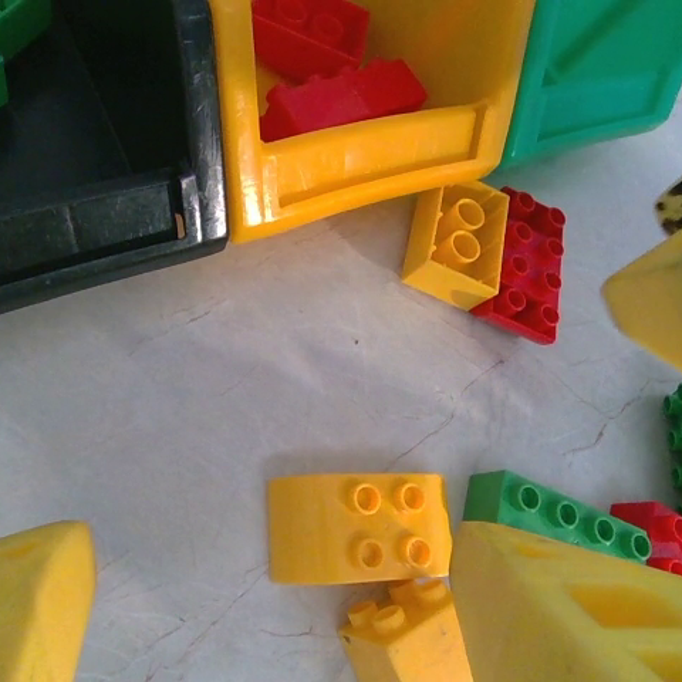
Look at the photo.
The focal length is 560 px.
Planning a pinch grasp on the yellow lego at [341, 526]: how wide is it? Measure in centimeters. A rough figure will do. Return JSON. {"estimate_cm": 3}
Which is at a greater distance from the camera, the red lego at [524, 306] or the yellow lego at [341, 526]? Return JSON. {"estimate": "red lego"}
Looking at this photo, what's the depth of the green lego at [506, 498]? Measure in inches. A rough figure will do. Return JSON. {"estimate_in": 7}
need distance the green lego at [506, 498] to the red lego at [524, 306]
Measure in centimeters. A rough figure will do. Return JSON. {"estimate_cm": 8}
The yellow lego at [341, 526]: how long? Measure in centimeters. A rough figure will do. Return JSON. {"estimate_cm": 6}
